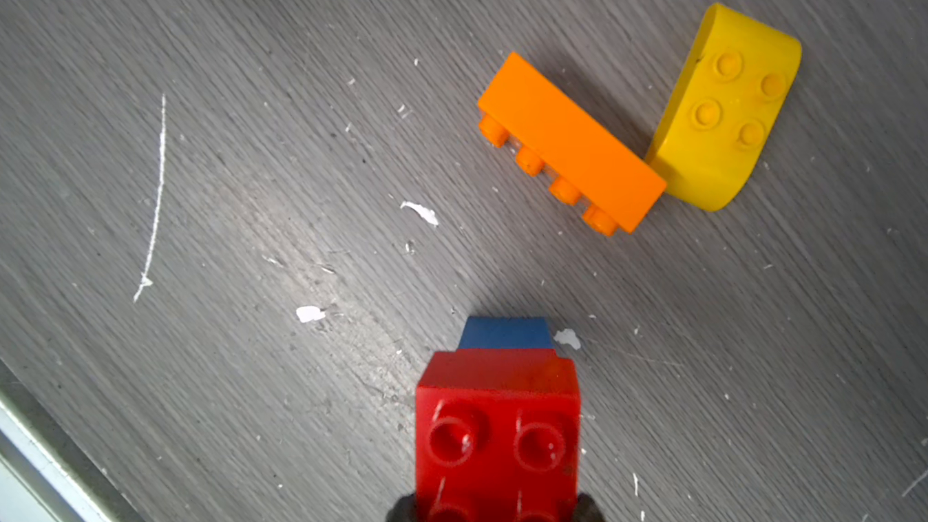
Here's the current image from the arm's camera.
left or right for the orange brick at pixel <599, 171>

Right

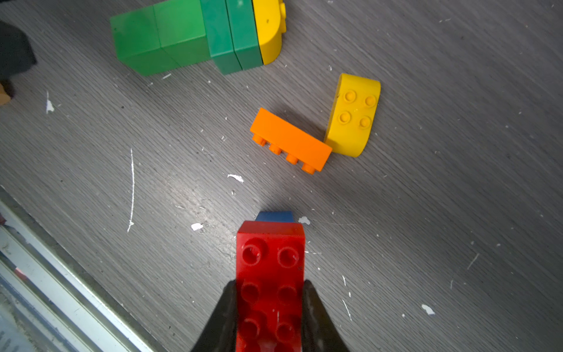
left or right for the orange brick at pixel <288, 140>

Right

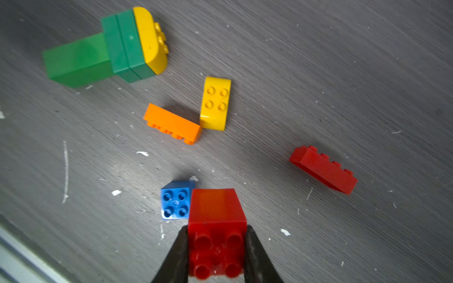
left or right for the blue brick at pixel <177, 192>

Left

